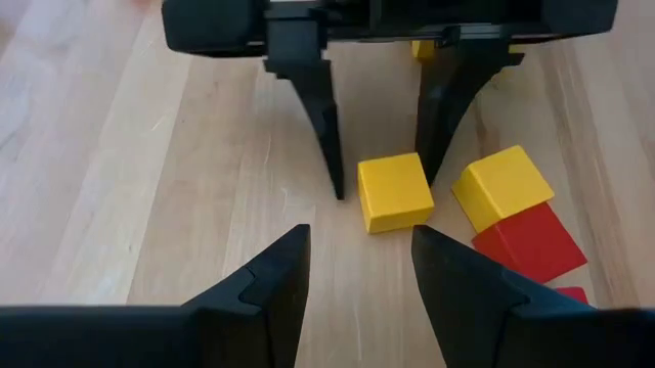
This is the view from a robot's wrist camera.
### Is it untrue that the yellow cube at [394, 188] is not left of the red block at [528, 243]?
1. yes
2. no
1. yes

### Viewing this image upside down (turned, not mirrored), which side of the yellow cube at [394, 188] is the red block at [528, 243] on, right or left?
1. left
2. right
1. left

### If the camera swivels sideways, in which direction, right or left, is the yellow block at [501, 187] lost before it is ever centred?
1. right
2. left
2. left

### Of the two upright gridlines in a rule-of-thirds overlay, which one, right or left, is more distant from the yellow block at [501, 187]?
1. right
2. left
2. left

